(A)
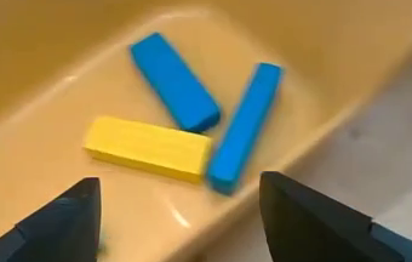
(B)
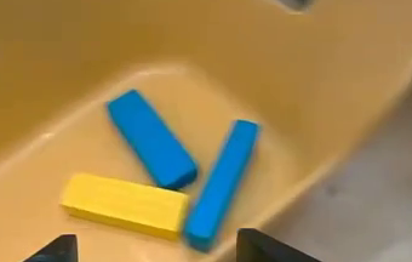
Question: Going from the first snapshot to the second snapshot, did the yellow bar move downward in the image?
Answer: Yes

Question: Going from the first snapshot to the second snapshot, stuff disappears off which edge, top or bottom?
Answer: Bottom

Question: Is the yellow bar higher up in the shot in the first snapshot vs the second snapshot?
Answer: Yes

